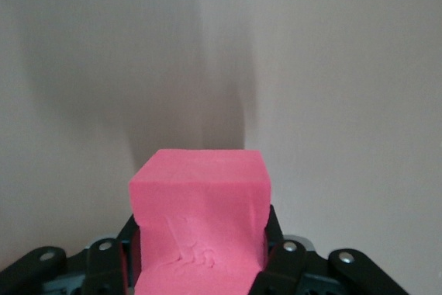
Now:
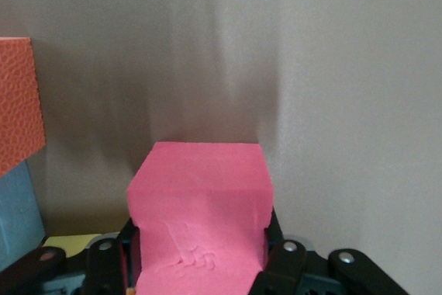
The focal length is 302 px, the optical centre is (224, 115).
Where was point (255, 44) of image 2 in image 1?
hidden
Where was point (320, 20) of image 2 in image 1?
hidden
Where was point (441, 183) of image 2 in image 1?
out of view
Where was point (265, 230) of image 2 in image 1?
on the gripper
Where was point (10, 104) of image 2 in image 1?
out of view
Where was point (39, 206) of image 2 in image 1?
out of view
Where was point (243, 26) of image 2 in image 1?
hidden
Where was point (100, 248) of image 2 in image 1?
on the gripper
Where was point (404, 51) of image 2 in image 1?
hidden
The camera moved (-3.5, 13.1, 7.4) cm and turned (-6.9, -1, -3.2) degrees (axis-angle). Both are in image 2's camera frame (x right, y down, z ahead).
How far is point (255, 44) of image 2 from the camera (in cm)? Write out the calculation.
In image 1: hidden, so can't triangulate
Estimated depth ≈ 16.1 cm
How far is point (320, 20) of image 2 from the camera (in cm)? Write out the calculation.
In image 1: hidden, so can't triangulate
Estimated depth ≈ 16.0 cm
